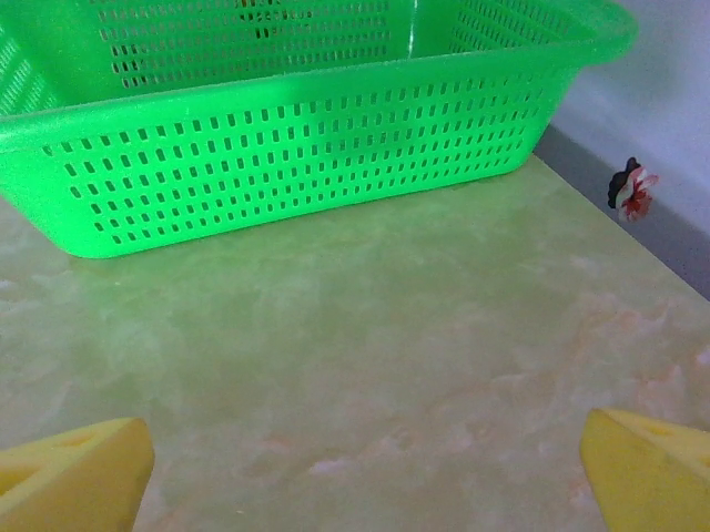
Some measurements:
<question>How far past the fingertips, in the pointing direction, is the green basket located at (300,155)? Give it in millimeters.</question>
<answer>approx. 152 mm</answer>
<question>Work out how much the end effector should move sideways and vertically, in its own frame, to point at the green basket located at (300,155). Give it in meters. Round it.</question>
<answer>0.03 m left, then 0.03 m up</answer>
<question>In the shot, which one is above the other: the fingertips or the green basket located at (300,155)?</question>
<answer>the green basket located at (300,155)</answer>
